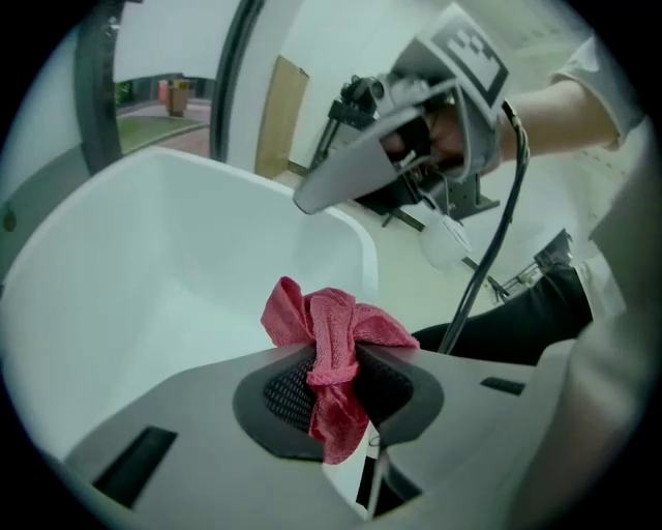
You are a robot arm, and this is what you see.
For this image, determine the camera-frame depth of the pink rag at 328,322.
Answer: 3.9 inches
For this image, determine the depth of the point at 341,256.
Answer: 13.5 inches
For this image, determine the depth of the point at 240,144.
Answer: 34.9 inches
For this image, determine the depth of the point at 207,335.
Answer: 15.5 inches
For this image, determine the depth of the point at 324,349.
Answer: 3.5 inches
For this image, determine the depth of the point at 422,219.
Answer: 72.6 inches
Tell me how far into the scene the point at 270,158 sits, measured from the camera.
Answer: 44.1 inches
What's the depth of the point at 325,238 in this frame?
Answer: 14.0 inches
